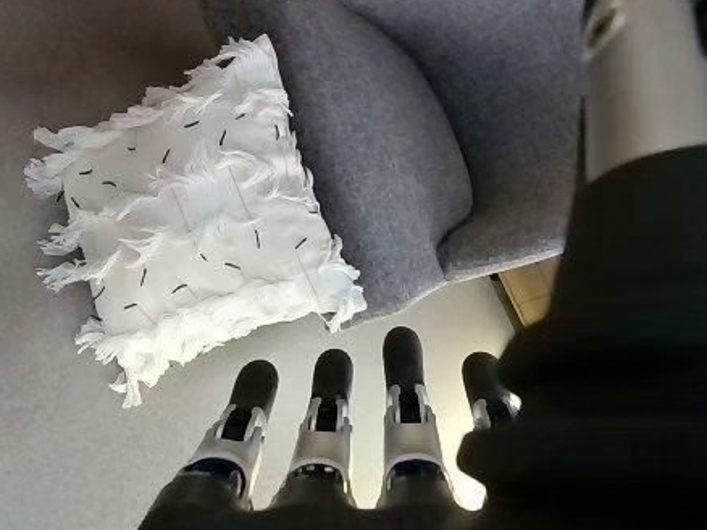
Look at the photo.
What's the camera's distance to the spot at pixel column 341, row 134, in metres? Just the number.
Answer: 0.773
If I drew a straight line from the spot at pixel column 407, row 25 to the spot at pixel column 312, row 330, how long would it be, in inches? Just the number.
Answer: 28.2
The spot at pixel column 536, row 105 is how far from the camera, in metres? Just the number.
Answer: 1.158
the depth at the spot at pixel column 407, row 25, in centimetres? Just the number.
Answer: 108.3
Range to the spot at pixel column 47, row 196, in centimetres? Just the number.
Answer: 79.1
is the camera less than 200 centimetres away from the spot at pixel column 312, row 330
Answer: yes
